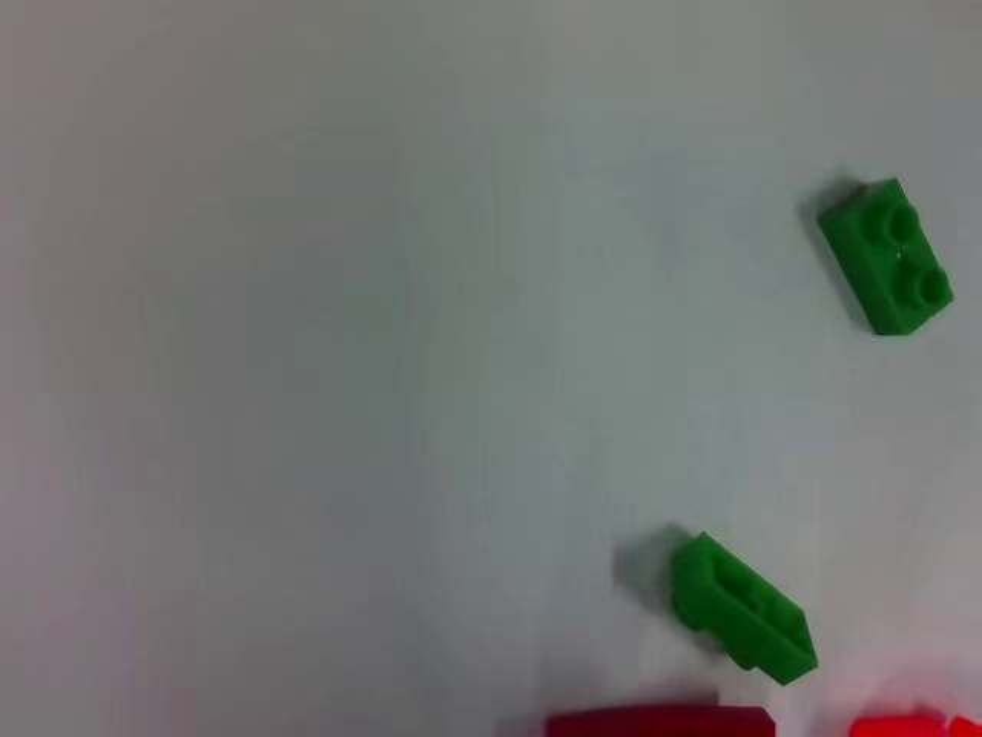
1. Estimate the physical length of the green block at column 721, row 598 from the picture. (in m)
Approximately 0.034 m
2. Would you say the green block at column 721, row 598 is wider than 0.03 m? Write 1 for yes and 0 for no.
0
